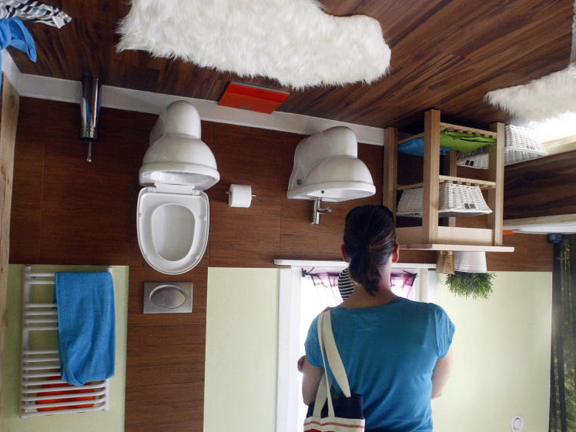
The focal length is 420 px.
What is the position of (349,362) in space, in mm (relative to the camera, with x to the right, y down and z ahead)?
(185, 441, 1259)

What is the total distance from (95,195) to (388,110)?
1.51 m

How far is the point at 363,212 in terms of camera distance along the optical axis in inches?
51.6

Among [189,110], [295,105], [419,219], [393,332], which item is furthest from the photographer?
[419,219]

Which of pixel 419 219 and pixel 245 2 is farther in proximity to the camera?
pixel 419 219

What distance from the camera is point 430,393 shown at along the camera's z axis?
51.9 inches

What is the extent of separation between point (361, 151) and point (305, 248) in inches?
26.1

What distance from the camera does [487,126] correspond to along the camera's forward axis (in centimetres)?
239

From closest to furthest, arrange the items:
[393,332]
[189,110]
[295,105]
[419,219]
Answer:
[393,332], [189,110], [295,105], [419,219]

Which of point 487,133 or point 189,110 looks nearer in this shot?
point 189,110

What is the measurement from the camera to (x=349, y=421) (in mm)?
1219

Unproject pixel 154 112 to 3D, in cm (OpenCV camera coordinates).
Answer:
(-66, -51, 206)

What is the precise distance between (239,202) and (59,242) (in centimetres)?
83

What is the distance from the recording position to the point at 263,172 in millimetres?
2240

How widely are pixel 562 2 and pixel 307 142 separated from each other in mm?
1190

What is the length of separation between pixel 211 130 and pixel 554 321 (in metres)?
2.81

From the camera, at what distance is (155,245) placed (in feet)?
6.11

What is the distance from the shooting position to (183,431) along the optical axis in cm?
205

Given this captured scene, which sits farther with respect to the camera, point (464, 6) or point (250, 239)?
point (250, 239)

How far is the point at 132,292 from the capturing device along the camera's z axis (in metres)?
1.99

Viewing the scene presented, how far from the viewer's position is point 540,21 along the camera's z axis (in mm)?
1315

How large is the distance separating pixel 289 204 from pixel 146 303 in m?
0.89

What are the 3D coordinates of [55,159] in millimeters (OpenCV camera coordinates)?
(-1053, -259, 1892)
